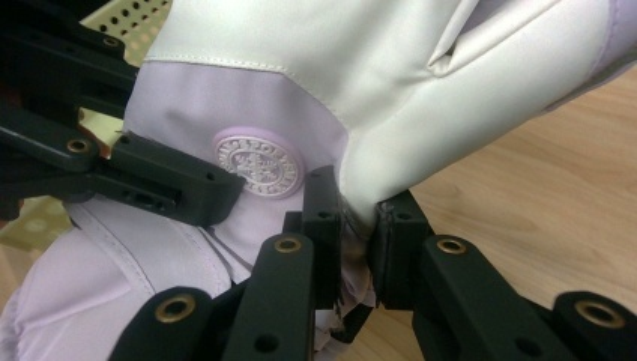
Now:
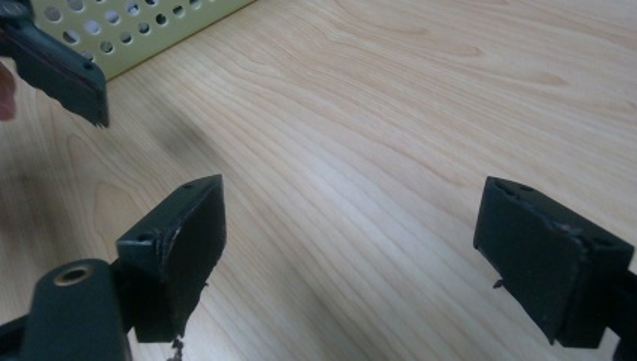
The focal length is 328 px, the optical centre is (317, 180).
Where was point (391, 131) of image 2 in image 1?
hidden
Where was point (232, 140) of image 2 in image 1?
hidden
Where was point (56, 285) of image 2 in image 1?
on the gripper
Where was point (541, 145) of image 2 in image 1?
hidden
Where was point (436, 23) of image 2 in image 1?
hidden
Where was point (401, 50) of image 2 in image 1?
hidden
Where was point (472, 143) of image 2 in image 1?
hidden
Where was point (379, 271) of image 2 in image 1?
out of view
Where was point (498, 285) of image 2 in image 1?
out of view
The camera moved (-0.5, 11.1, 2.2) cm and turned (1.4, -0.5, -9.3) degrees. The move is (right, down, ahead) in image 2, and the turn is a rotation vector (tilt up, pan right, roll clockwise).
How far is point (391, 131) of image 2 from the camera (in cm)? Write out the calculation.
Same point in image 1: hidden, so can't triangulate
Depth by eye ≈ 17.8 cm
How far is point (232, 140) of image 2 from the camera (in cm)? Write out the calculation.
Same point in image 1: hidden, so can't triangulate
Depth by eye ≈ 19.2 cm
